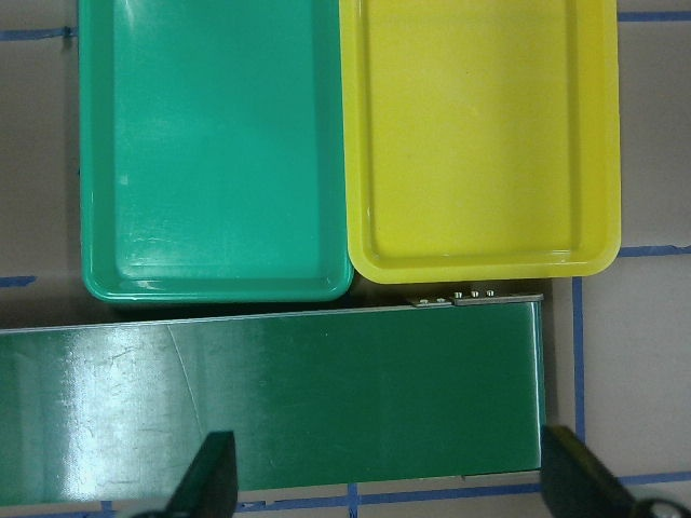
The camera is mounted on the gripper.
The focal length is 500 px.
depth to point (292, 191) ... 496 millimeters
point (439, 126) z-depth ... 502 millimeters
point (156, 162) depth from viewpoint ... 488 millimeters
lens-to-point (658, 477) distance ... 527 millimeters
